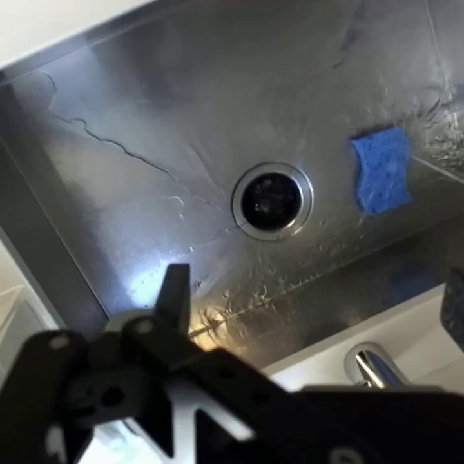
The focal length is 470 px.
### If the blue sponge were pushed directly away from the round drain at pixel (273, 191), would it move to the left or right in the image?
right

### Pushing the blue sponge from its right side in the image, would it travel toward the middle or the edge of the photo?
the middle

